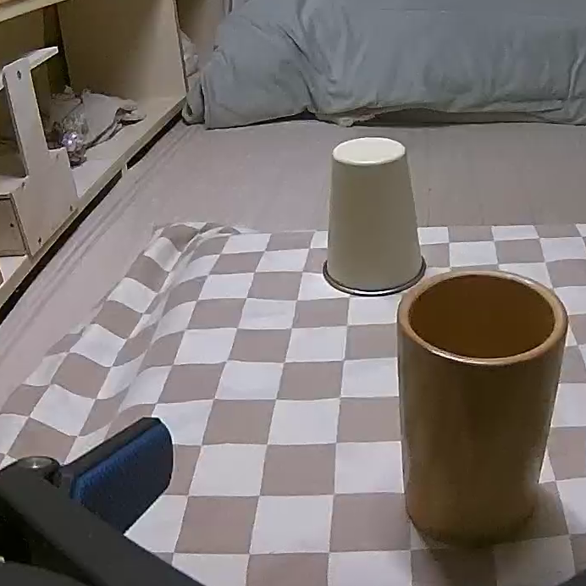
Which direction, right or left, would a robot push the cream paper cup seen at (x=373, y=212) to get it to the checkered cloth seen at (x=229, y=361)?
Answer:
Left.
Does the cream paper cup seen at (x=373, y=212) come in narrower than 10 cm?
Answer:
Yes.
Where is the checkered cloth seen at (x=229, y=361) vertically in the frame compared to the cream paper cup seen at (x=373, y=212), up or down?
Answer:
Down.
